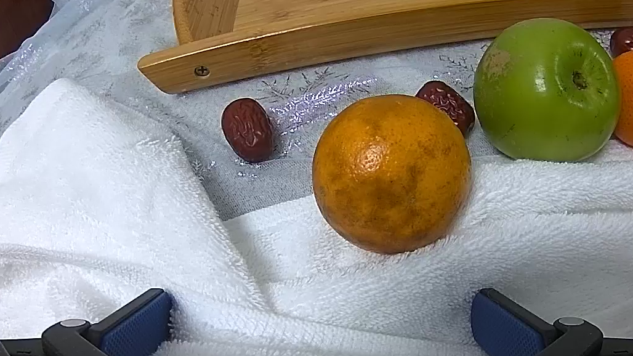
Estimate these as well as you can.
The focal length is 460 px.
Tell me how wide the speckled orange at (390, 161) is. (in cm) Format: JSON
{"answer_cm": 5.0}
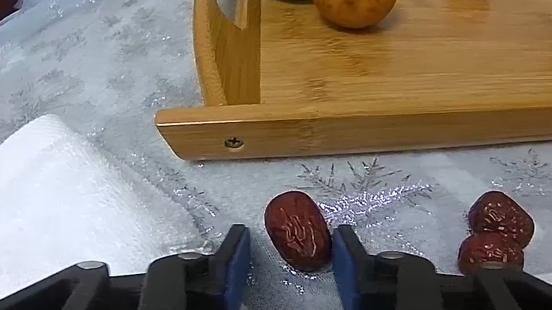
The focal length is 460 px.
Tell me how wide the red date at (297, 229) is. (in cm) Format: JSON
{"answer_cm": 2.0}
